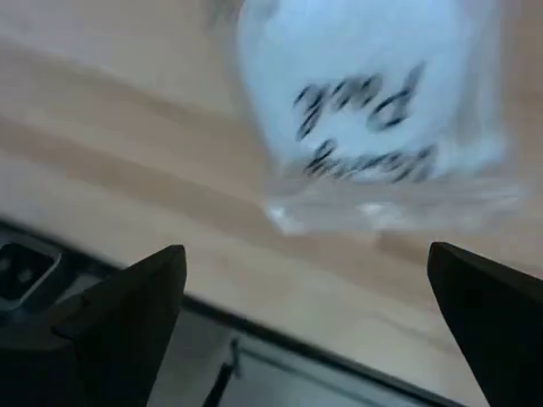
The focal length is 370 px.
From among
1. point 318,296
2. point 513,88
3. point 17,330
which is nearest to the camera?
point 17,330

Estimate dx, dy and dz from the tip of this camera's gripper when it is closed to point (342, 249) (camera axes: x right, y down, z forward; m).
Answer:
(0.021, 0.004, 0.070)

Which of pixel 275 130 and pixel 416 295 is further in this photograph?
pixel 416 295

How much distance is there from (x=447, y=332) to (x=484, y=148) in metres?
0.109

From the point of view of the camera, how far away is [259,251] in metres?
0.198

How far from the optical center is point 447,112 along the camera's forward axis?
10.8 centimetres

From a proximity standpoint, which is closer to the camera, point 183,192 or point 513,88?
point 513,88

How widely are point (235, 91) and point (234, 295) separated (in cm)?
13.1

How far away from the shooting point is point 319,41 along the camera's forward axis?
106 millimetres

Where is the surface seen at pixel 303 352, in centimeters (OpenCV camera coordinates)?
(2.1, 9.8, 24.3)

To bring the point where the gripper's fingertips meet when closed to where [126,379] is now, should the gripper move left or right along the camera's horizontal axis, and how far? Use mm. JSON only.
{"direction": "left", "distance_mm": 43}

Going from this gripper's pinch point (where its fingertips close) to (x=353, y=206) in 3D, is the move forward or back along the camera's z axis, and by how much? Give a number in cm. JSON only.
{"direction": "forward", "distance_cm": 4.3}

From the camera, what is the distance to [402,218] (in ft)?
0.516

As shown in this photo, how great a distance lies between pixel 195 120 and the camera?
16.2cm

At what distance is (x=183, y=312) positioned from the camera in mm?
262

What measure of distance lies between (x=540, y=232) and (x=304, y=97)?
0.353 ft

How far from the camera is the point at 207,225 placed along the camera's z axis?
0.654 ft

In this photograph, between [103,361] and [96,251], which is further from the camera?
[96,251]

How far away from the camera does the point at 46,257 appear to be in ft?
0.824

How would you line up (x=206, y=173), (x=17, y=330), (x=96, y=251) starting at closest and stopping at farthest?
1. (x=17, y=330)
2. (x=206, y=173)
3. (x=96, y=251)

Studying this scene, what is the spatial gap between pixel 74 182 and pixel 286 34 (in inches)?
6.44

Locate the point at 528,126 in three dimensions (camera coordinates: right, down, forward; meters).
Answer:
(0.086, -0.026, 0.120)

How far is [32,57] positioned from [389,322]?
220 mm

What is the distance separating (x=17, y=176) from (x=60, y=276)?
0.071m

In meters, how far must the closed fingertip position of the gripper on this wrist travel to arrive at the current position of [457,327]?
0.042

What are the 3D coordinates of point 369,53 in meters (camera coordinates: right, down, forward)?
(0.027, -0.041, 0.100)

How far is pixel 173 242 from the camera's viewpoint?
217 millimetres
